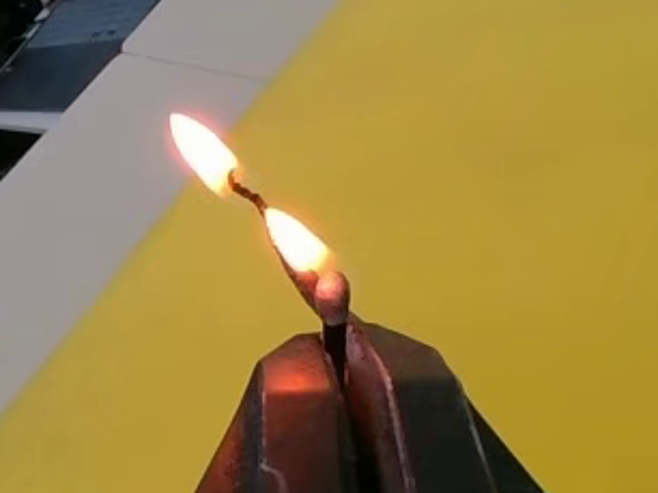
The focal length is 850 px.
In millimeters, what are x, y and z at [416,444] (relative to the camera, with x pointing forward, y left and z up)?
(70, -7, -17)

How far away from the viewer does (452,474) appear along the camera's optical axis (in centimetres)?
6.8

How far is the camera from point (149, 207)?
47.9 centimetres

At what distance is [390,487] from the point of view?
0.227ft

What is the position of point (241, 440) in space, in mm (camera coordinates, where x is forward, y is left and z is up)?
(75, 8, -17)

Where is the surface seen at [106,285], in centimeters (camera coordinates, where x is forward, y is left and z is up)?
(44.7, 12.0, -2.2)

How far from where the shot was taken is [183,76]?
57.6 cm

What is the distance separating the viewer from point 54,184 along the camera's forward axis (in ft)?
1.85

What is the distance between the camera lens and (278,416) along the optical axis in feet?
0.24

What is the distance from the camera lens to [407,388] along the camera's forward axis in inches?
2.99

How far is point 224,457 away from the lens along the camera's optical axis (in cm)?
7.3

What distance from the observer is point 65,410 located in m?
0.39
